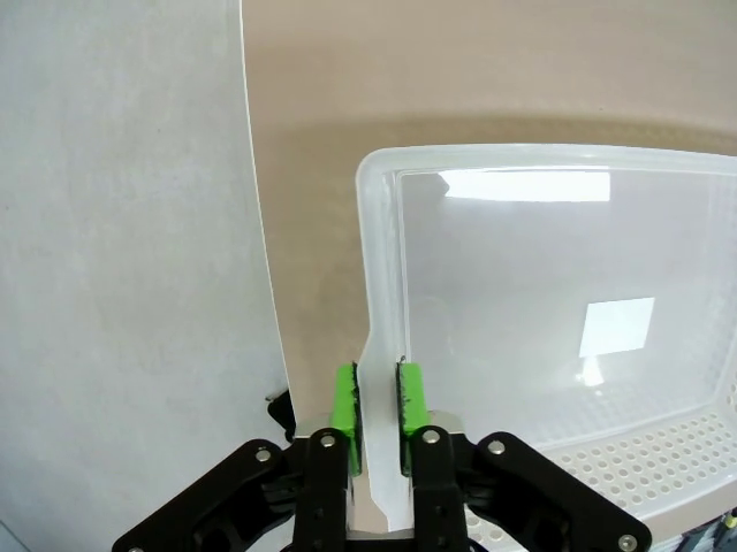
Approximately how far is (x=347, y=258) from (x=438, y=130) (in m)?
0.074

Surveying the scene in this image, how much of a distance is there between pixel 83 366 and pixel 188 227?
0.764m

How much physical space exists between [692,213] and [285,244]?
0.239 m

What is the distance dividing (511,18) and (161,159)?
3.640ft

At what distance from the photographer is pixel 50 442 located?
147.9 centimetres

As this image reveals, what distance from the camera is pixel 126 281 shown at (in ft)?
3.846

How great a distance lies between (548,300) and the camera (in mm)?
216

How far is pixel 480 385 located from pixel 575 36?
0.650ft

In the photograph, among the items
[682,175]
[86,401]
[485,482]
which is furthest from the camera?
[86,401]

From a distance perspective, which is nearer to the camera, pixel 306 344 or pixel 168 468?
pixel 306 344

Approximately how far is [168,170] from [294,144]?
3.416 ft

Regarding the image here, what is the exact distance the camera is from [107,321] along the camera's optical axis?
122.7cm

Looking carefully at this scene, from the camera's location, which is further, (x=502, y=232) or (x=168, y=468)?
(x=168, y=468)

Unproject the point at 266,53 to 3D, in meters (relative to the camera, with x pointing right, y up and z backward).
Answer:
(-0.046, 0.103, -0.165)

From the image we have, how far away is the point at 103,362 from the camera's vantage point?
4.237 feet

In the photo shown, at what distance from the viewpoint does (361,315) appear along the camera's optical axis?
8.41 inches

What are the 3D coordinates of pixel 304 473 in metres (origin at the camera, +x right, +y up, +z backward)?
(-0.016, -0.048, -0.097)

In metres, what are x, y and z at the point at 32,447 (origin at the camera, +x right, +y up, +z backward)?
(-1.715, -0.850, -1.506)

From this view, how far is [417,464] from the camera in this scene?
9.8 centimetres

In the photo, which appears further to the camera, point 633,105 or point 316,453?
point 633,105

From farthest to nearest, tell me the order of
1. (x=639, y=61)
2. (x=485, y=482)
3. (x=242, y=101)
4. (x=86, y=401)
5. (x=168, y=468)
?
(x=168, y=468), (x=86, y=401), (x=242, y=101), (x=639, y=61), (x=485, y=482)

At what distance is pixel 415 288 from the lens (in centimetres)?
21.1

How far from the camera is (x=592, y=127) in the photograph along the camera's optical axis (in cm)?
17.6
